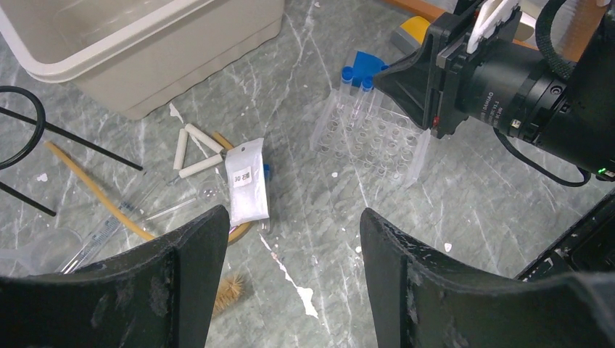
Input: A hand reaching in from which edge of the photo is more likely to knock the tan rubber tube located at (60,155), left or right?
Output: left
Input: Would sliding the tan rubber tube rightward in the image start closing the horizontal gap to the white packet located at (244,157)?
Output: yes
